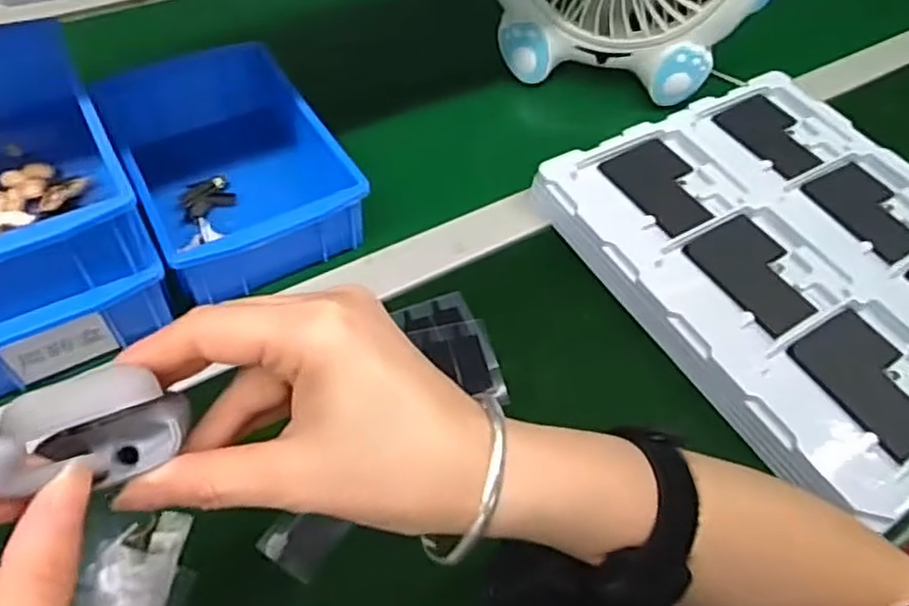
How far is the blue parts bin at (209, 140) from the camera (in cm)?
51.7
